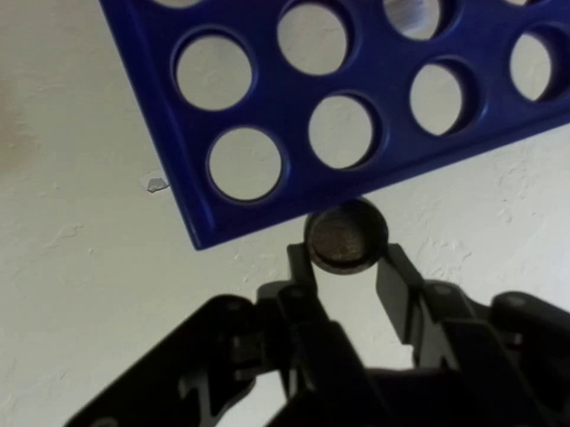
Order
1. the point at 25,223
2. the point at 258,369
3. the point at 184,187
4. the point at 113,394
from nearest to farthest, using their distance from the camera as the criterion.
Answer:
the point at 113,394
the point at 258,369
the point at 184,187
the point at 25,223

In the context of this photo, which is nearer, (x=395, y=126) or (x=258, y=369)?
(x=258, y=369)

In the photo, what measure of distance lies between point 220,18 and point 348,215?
3.24 inches

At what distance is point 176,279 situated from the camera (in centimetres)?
29.9

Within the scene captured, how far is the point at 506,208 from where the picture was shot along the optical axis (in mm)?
345

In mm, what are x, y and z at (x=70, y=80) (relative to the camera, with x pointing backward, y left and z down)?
(-272, 136, -85)

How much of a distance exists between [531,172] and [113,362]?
0.341 meters

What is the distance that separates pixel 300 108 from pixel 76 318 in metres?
0.231

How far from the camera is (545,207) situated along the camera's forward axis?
1.155 feet

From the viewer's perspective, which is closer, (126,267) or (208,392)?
(208,392)

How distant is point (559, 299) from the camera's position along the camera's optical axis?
14.36 inches

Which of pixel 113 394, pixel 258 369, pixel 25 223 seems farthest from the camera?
pixel 25 223

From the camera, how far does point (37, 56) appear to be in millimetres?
267

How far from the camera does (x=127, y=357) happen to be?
29.8 centimetres

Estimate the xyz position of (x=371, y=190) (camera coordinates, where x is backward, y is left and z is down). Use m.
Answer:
(-0.150, -0.029, -0.008)

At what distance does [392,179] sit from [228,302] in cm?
7.1

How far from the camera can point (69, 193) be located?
0.279 metres

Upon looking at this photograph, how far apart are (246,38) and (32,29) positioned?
200 mm

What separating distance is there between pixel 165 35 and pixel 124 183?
0.169m

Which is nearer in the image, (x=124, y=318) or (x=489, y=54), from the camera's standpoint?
(x=489, y=54)

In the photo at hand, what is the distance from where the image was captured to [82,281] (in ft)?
0.940

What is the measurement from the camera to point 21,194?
0.897 feet

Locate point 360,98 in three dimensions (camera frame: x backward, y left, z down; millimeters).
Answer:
(-149, -26, -39)
